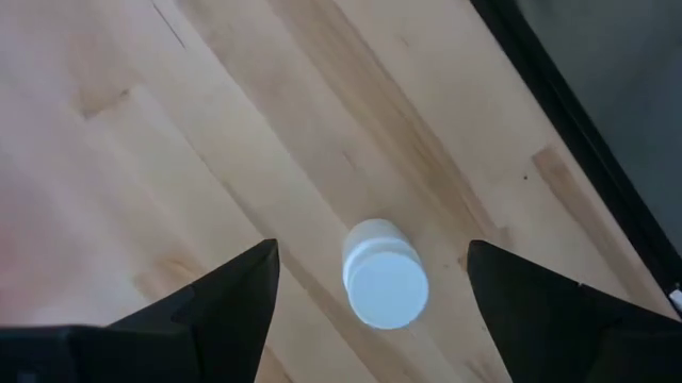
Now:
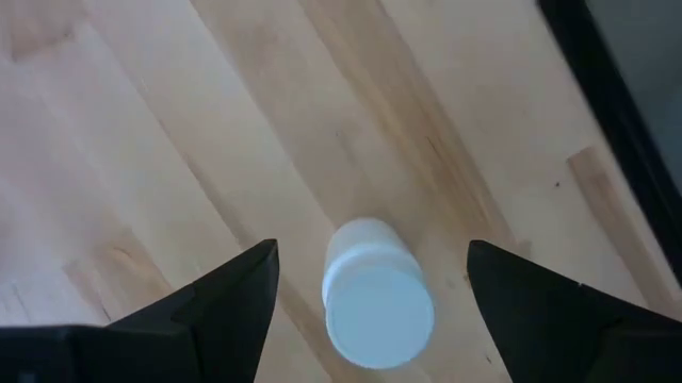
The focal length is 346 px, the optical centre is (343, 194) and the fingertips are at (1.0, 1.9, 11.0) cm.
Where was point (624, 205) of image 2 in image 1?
[583, 190]
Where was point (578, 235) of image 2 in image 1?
[548, 219]
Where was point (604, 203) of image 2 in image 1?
[566, 189]
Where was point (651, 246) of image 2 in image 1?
[609, 221]
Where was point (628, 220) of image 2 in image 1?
[588, 202]
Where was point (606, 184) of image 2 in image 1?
[566, 174]
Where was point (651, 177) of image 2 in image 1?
[602, 164]
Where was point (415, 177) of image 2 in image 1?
[408, 181]
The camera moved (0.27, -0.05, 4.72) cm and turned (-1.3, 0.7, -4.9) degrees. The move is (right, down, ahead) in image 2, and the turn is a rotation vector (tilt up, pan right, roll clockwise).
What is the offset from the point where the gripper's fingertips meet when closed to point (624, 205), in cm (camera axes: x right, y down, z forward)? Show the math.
In image 1: (583, 190)
Lens distortion: small
Without the rotation = (583, 190) rotated by (1.3, -0.7, 4.9) degrees = (577, 202)
Disparity in x = 577 − 624 = -47 px
Pixels from centre = 577 − 343 = 234 px
Depth = (focal length × move right − pixels from centre × move ahead) ÷ disparity = (346 × 0.27 − 234 × 4.72) ÷ (-47) = (93.42 − 1104.48) ÷ (-47) = -1011.06 ÷ (-47) = 21.5 cm
Right of the camera ≈ 17.7 cm
Down from the camera ≈ 0.7 cm
From the fingertips = (right, down, depth) − fingertips = (17.7, 0.7, 21.5) − (1.0, 1.9, 11.0) = (16.7, -1.2, 10.5) cm
Between the fingers? no
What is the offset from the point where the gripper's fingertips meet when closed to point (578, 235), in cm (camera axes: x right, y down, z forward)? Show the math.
In image 1: (548, 219)
Lens distortion: small
Without the rotation = (548, 219) rotated by (1.3, -0.7, 4.9) degrees = (539, 228)
Disparity in x = 539 − 578 = -39 px
Pixels from centre = 539 − 343 = 196 px
Depth = (focal length × move right − pixels from centre × move ahead) ÷ disparity = (346 × 0.27 − 196 × 4.72) ÷ (-39) = (93.42 − 925.12) ÷ (-39) = -831.7 ÷ (-39) = 21.3 cm
Right of the camera = (x − centre x) × depth ÷ focal length = (578 − 343) × 21.3 ÷ 346 = 14.5 cm
Down from the camera = (y − centre y) × depth ÷ focal length = (235 − 194) × 21.3 ÷ 346 = 2.5 cm
From the fingertips = (right, down, depth) − fingertips = (14.5, 2.5, 21.3) − (1.0, 1.9, 11.0) = (13.5, 0.6, 10.3) cm
Between the fingers? no
